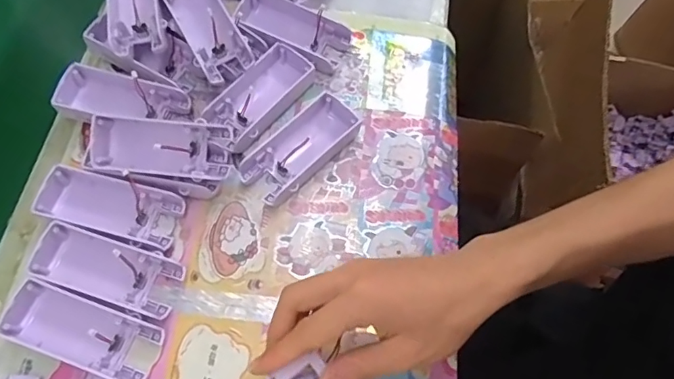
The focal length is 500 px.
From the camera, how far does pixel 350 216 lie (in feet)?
1.406

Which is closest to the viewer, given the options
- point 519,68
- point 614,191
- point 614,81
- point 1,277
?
point 614,191

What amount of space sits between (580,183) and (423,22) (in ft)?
1.009

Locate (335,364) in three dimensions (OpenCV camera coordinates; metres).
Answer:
(-0.001, 0.104, 0.297)

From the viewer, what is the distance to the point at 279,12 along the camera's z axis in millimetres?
498

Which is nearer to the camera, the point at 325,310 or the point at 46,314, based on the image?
the point at 325,310

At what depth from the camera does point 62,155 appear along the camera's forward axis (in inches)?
17.28

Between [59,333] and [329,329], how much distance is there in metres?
0.219

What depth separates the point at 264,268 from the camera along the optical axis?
0.407 m

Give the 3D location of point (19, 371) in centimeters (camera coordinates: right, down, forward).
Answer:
(-22.8, 13.1, 36.2)

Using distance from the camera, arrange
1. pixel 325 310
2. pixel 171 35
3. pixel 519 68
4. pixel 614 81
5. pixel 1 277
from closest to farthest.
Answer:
pixel 325 310
pixel 1 277
pixel 171 35
pixel 519 68
pixel 614 81

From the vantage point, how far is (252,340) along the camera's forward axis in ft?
1.259

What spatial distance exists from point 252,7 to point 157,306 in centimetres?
29.8

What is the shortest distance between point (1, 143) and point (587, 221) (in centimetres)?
70.7

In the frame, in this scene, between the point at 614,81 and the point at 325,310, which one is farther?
the point at 614,81

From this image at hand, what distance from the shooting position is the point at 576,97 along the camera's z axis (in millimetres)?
675

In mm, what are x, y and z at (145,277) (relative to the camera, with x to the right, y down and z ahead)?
(-150, 69, 393)

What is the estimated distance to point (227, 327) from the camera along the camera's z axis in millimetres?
387

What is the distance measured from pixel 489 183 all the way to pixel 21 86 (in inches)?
28.85

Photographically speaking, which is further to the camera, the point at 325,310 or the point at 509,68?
the point at 509,68

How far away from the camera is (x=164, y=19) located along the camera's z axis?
1.443 ft

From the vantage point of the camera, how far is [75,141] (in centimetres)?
44.3

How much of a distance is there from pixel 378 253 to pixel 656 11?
3.320 feet
